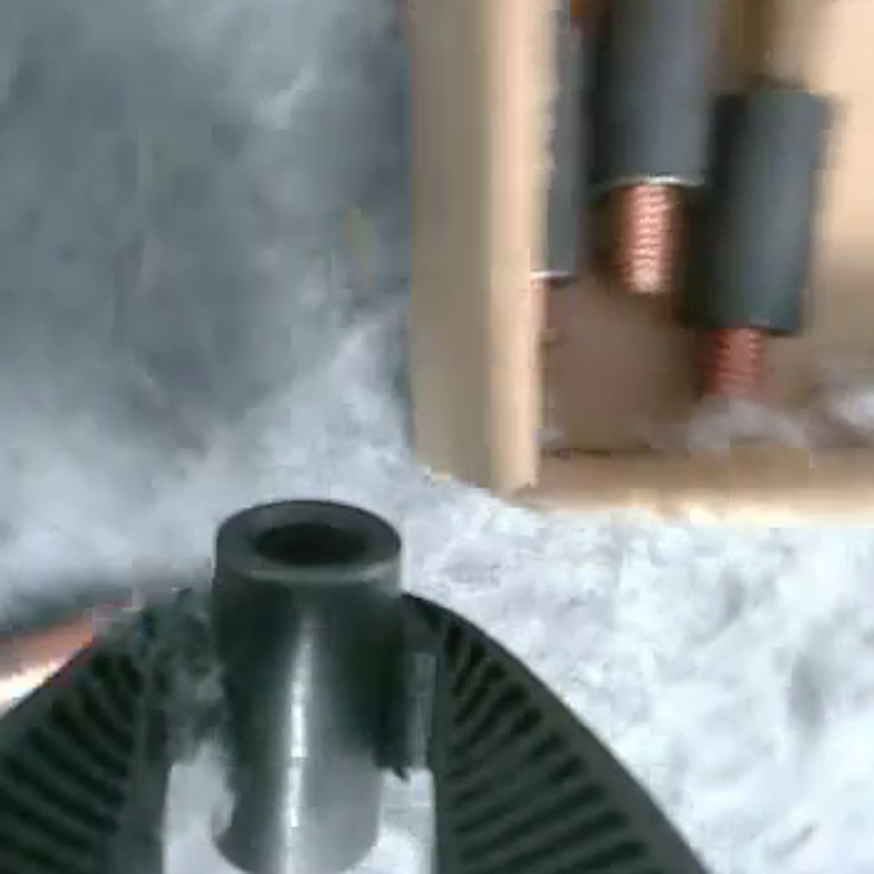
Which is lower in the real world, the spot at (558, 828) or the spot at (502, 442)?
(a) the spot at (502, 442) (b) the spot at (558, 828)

(a)

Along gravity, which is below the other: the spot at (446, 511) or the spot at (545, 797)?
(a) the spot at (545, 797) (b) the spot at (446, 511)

(b)

